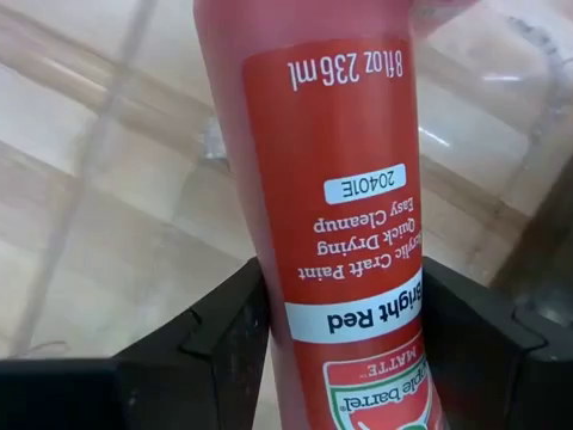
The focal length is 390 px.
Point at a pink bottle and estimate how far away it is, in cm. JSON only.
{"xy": [308, 60], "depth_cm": 6.8}
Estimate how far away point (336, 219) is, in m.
0.075
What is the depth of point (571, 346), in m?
0.062
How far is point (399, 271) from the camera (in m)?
0.081
